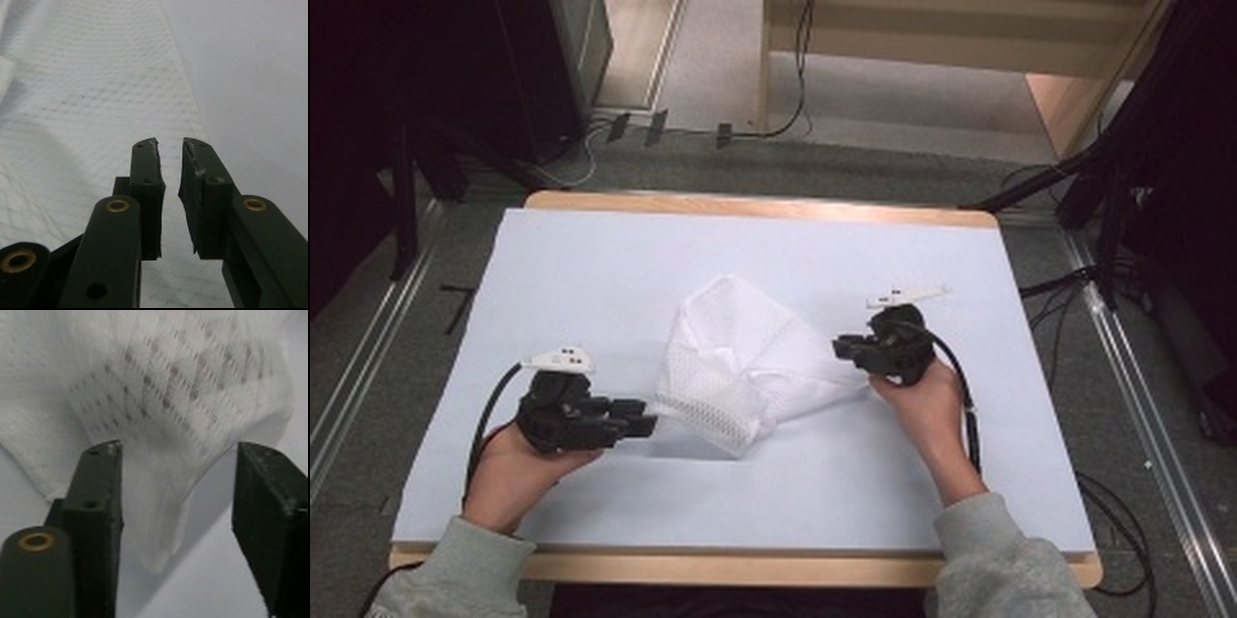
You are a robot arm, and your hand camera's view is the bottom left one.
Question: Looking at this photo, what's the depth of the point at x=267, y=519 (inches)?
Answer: I'd estimate 3.4 inches.

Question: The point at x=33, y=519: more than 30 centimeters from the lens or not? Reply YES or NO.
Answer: NO

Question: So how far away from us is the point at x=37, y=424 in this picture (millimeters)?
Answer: About 163 millimeters.

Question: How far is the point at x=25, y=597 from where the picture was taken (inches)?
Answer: Looks like 2.3 inches.

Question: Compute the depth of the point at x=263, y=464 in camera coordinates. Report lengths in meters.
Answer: Depth: 0.096 meters.

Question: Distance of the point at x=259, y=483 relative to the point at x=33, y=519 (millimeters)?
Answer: Around 87 millimeters, point to point.

